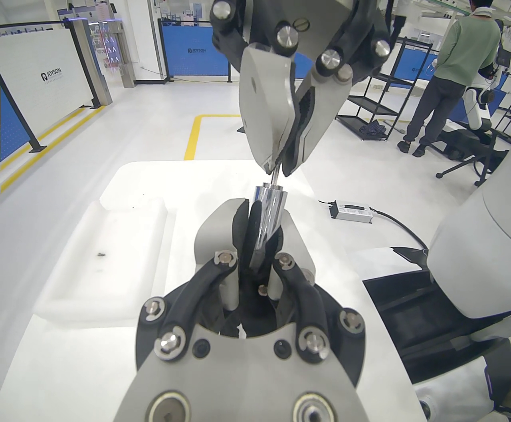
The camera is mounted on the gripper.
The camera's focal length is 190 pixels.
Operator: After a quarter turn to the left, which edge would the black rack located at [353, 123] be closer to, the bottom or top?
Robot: top
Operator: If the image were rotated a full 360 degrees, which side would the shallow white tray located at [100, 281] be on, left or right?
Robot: left
